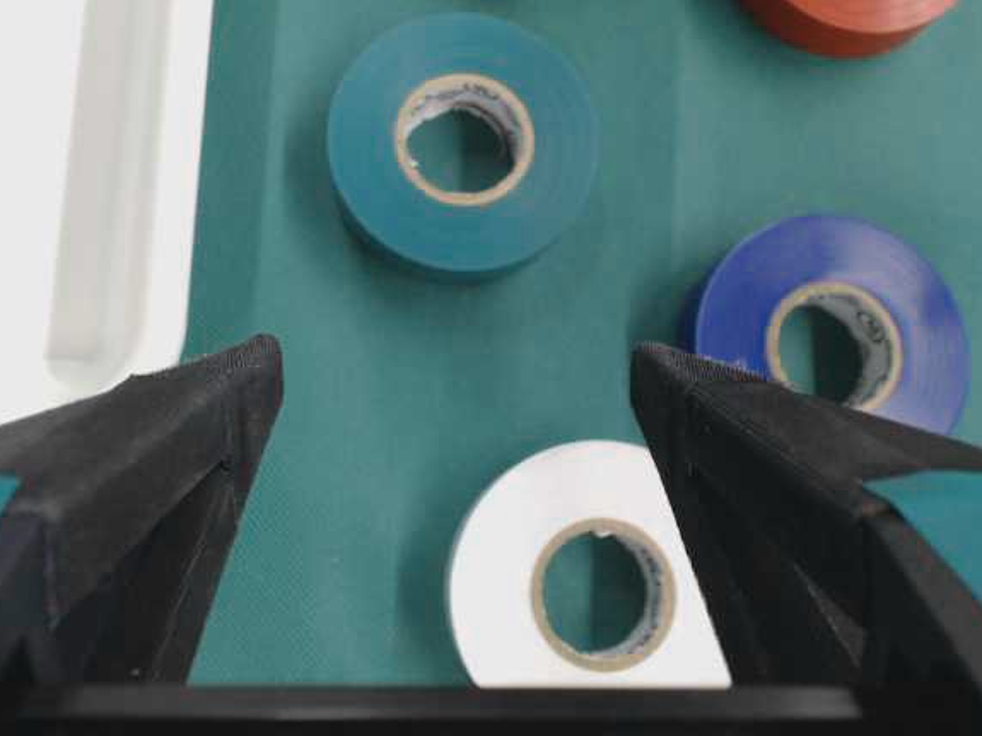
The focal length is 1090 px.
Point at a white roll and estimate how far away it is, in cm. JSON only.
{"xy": [598, 487], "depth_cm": 27.5}
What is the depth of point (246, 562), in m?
0.28
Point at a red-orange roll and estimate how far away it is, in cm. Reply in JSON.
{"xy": [837, 5], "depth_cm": 30.3}
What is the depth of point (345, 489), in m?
0.28
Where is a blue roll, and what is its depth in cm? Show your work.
Location: (436, 65)
Endpoints: (343, 78), (580, 211)
Apparent size = sqrt((580 - 343)^2 + (211 - 78)^2) = 272 px
Real size: about 7.2 cm
Distance = focal length * real size / apparent size = 1090 * 7.2 / 272 = 28.9 cm
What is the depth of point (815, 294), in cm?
28.8
